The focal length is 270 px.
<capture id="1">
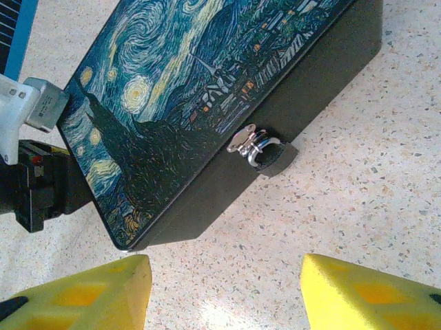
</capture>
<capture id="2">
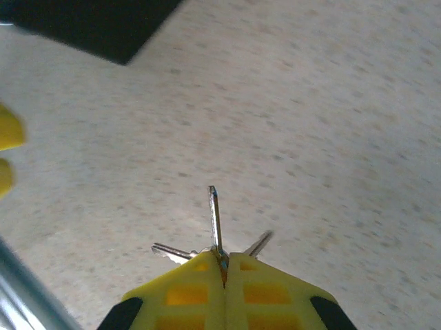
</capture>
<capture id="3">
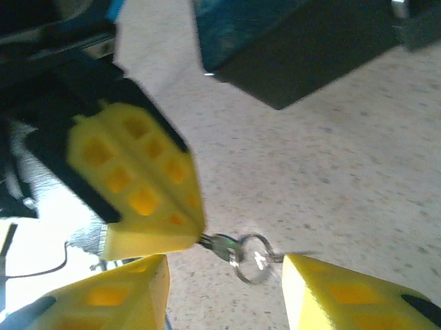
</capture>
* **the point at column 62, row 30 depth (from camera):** 11.0 cm
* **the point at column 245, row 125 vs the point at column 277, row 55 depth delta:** 9.4 cm
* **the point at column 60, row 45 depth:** 10.9 cm
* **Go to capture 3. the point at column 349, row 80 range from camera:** 19.9 cm
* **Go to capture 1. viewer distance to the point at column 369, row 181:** 19.6 cm
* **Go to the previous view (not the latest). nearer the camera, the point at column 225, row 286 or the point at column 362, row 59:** the point at column 225, row 286
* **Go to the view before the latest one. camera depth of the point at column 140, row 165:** 21.3 cm
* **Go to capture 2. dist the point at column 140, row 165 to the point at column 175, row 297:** 15.5 cm
